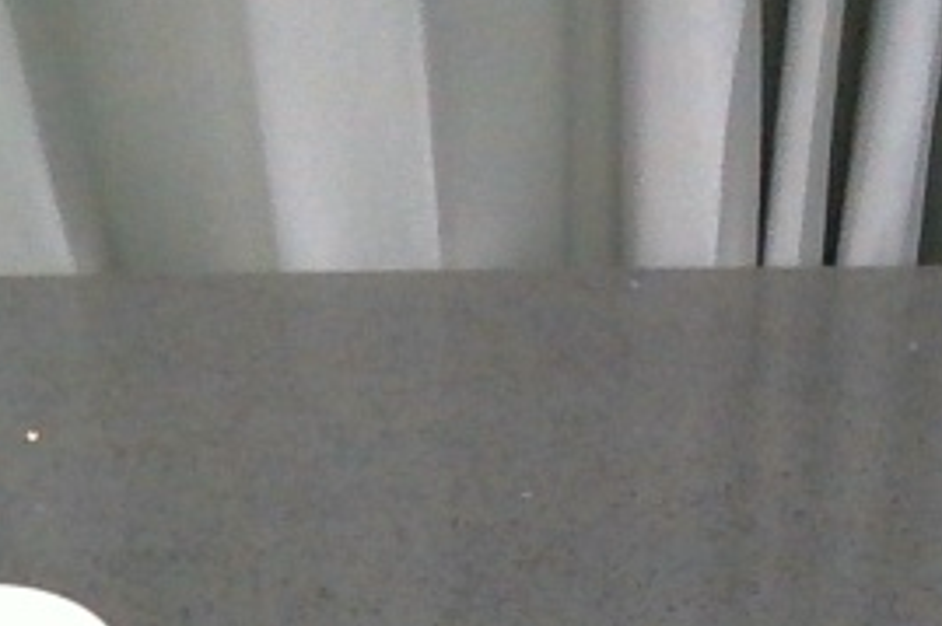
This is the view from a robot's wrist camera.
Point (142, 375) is 0.0 inches above the table.
